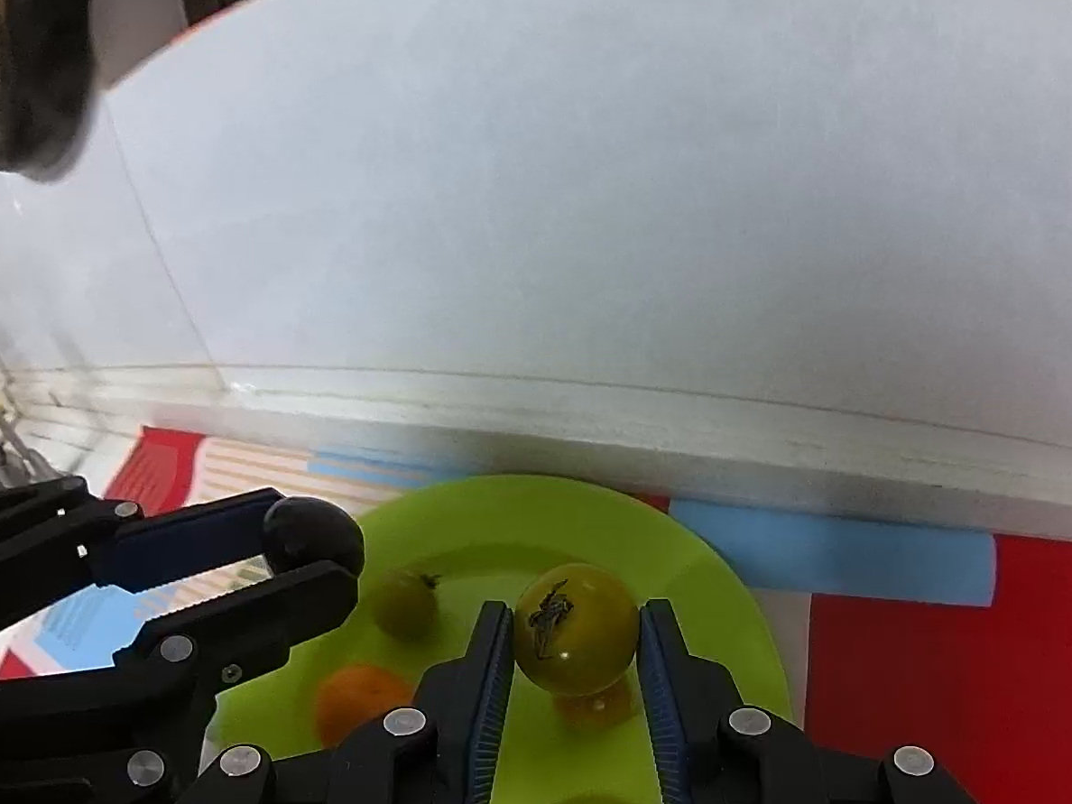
To place a cup beside the orange seen at (353, 696) on the side away from the brownish-yellow fruit seen at (574, 642), should it go left or right of the orange seen at (353, 696) in the image? Return JSON. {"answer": "left"}
Suppose the brownish-yellow fruit seen at (574, 642) is dragged straight away from the orange seen at (353, 696). Which way does it move in the camera's view, left or right? Return JSON. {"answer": "right"}
If the two were slid sideways, each keeping its distance from the camera, until they overlapped in the picture, which of the orange seen at (353, 696) or the brownish-yellow fruit seen at (574, 642) would be on top? Return JSON. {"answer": "the brownish-yellow fruit"}
